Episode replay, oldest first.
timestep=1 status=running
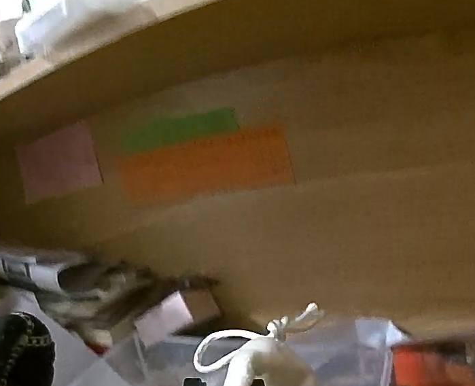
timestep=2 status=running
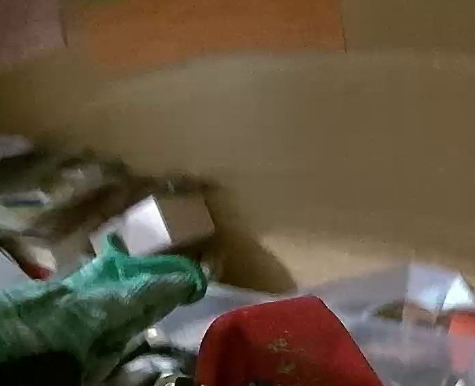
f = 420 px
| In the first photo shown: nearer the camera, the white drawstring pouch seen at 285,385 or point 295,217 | The white drawstring pouch seen at 285,385. |
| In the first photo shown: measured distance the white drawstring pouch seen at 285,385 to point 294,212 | 0.328 m. |
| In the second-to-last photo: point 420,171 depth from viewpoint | 0.385 m. |
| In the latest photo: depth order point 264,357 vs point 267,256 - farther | Point 267,256. |
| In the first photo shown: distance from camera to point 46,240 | 0.567 m. |
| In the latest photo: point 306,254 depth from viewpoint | 0.333 m. |
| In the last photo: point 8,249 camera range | 0.294 m. |
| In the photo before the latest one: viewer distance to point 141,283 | 0.474 m. |
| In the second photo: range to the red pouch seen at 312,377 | 0.126 m. |
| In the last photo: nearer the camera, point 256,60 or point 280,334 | Point 280,334. |
